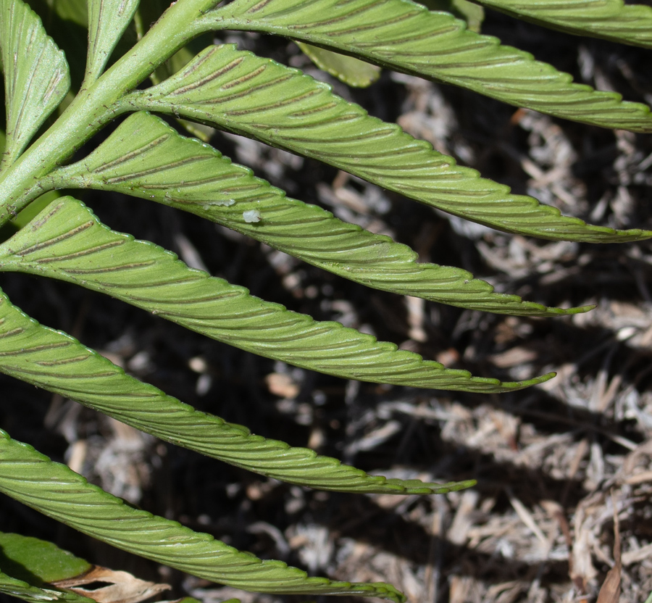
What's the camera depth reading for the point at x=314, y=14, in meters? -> Around 0.139 meters
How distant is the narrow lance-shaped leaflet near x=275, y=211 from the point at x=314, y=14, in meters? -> Around 0.029 meters
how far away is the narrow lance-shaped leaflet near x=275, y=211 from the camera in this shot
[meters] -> Around 0.140 meters
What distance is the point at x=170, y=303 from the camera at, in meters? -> Around 0.142 meters
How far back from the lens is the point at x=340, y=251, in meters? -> Around 0.142 meters
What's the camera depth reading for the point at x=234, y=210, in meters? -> Around 0.140 meters
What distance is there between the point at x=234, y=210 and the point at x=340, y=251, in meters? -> Around 0.017 meters
